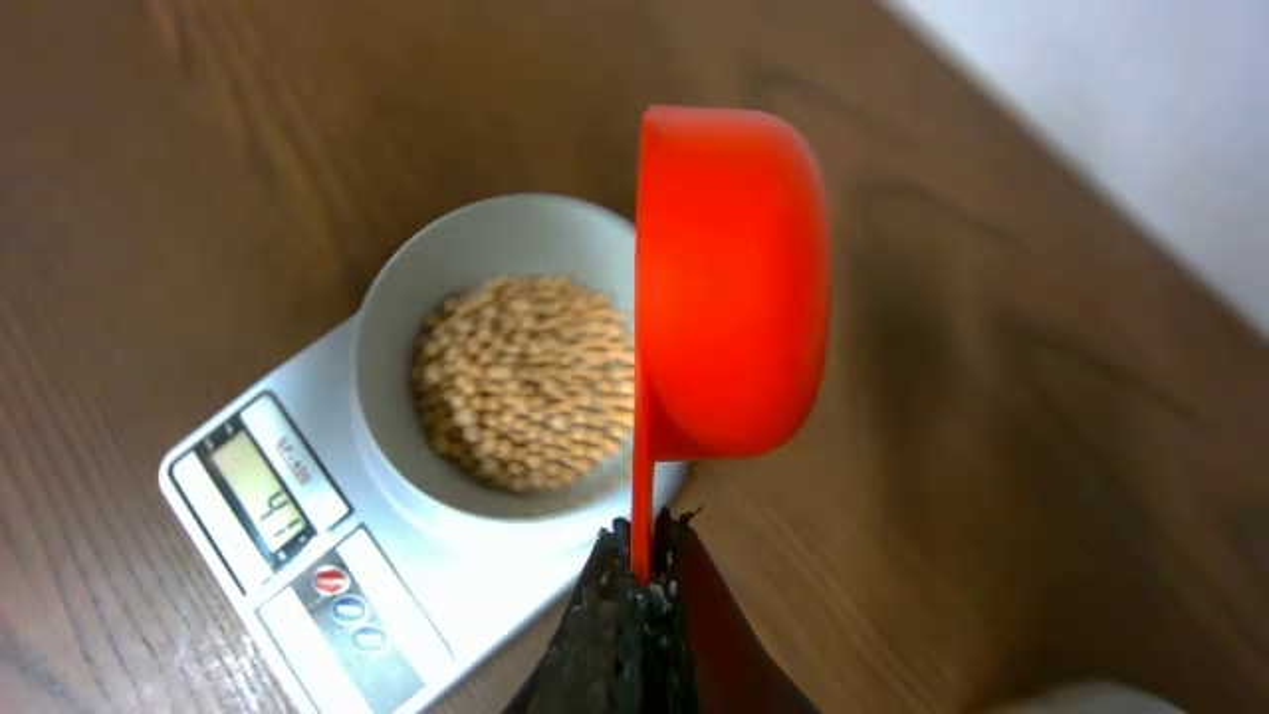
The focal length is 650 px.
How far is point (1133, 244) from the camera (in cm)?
34.7
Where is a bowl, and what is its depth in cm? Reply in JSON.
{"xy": [526, 231], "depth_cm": 25.0}
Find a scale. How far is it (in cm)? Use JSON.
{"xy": [385, 566], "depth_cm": 26.2}
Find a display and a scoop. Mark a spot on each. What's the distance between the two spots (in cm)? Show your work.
Display: at (262, 494), depth ≈ 27.0 cm
Scoop: at (734, 278), depth ≈ 9.3 cm
Offset across the image ≈ 18.4 cm
Depth offset = 27.0 - 9.3 = 17.7 cm
Straight-line distance = √(offset across the image² + depth offset²) = √(18.4² + 17.7²) = 25.5 cm
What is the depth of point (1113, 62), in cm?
31.4
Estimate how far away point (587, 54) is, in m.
0.361
